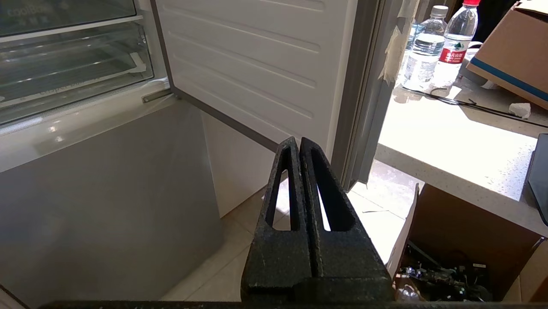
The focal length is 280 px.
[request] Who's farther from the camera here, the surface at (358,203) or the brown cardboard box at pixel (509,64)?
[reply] The surface at (358,203).
